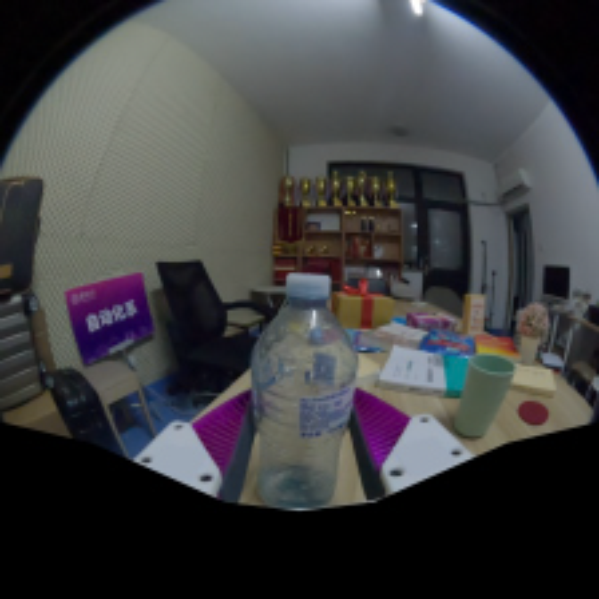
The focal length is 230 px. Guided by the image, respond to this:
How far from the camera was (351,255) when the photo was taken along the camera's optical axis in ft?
10.410

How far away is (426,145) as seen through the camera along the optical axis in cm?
281.5

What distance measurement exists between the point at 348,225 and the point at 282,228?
3.220ft

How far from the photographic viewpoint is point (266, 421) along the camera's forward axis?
10.5cm

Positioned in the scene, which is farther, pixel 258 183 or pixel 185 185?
pixel 258 183

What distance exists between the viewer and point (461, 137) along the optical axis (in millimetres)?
2187

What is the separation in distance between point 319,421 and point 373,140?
4.117 metres

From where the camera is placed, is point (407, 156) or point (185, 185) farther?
point (407, 156)

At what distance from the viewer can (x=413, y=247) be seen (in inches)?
129.67

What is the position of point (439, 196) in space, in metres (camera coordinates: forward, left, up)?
(3.041, -2.264, 1.657)

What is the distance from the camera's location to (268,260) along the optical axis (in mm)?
3309

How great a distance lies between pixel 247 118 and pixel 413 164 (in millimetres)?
2648

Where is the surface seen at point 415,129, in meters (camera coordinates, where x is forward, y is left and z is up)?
(2.421, -1.696, 2.488)

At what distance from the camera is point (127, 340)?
43.37 inches

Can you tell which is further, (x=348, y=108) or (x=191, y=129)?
(x=348, y=108)

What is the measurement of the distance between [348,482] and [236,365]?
41.31 inches

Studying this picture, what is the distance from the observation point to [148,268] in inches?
52.61

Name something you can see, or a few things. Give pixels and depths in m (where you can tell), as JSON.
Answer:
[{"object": "wooden table", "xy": [506, 431]}, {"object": "clear plastic water bottle", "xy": [300, 375]}, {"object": "purple sign", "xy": [113, 316], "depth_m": 1.019}, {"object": "black office chair", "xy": [193, 316], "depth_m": 1.309}, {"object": "pale green cup", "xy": [482, 394], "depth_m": 0.207}]
